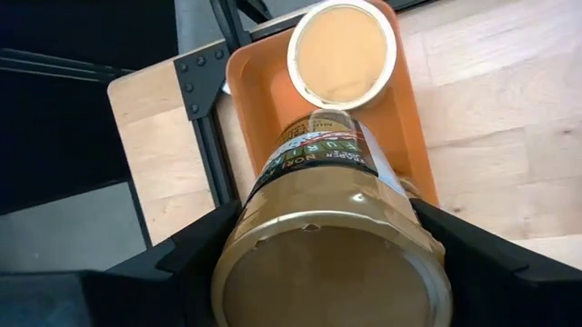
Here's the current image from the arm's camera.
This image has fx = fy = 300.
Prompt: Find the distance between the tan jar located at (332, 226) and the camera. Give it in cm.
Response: 6.6

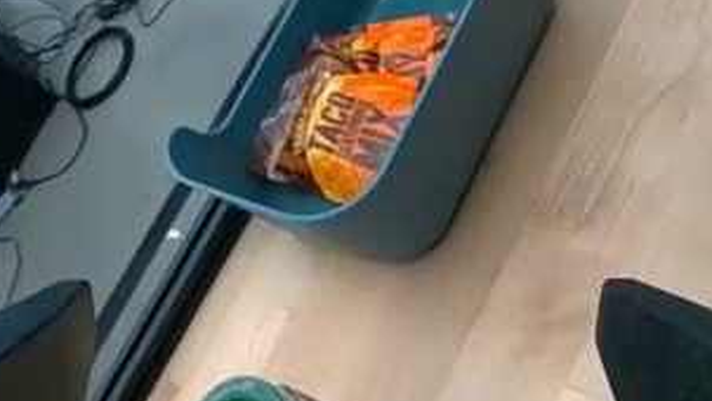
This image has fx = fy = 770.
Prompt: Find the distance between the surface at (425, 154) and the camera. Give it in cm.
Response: 33.3

